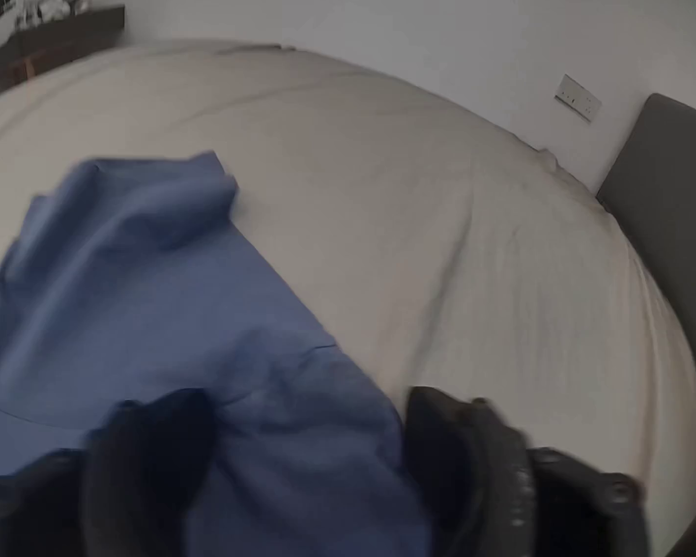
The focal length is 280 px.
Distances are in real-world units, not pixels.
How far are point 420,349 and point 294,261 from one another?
0.257 feet

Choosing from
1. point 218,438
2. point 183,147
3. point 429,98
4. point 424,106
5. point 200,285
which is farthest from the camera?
point 429,98

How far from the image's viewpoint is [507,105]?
71.7 cm

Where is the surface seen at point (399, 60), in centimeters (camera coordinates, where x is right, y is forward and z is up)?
(19.2, 72.2, 70.2)

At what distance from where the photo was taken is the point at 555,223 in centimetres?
31.2

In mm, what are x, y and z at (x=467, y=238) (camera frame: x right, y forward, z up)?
(95, 209, 30)

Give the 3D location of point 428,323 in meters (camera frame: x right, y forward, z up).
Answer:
(0.043, 0.143, -0.024)

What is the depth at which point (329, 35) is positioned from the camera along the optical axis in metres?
0.703

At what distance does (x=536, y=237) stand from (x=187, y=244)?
0.319 meters

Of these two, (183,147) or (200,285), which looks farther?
(183,147)

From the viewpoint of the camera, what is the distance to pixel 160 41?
674mm

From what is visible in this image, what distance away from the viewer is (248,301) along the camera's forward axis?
0.413 ft

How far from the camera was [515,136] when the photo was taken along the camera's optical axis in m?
0.771

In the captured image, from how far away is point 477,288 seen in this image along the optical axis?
0.172m

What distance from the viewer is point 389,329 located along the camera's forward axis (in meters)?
0.134

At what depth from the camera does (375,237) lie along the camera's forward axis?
0.579 ft

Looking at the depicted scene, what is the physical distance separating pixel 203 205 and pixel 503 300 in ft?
0.658

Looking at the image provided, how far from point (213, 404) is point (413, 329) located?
0.099 metres

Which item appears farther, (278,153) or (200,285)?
(278,153)

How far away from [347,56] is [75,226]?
97.7cm

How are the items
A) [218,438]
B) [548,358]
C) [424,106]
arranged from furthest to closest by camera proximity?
1. [424,106]
2. [548,358]
3. [218,438]

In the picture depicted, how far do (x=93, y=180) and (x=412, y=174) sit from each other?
270 mm
